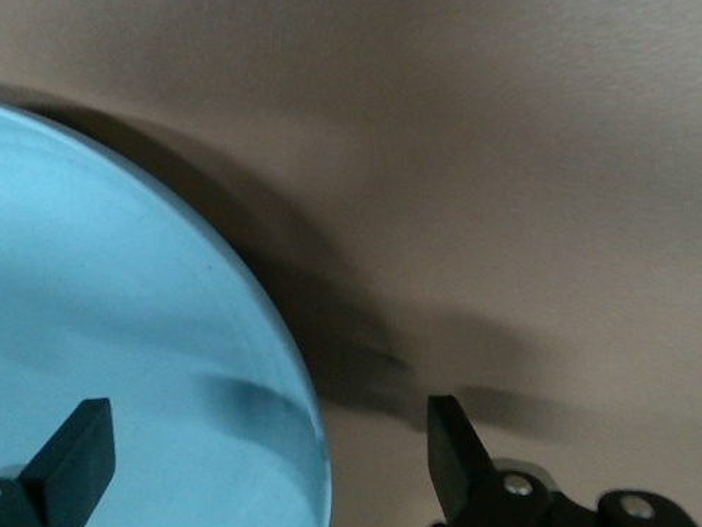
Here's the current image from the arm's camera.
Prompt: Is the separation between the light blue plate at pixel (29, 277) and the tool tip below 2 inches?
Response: no

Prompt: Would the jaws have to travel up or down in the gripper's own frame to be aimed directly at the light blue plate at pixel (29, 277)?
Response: up

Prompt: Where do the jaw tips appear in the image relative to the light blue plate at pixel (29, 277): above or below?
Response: below

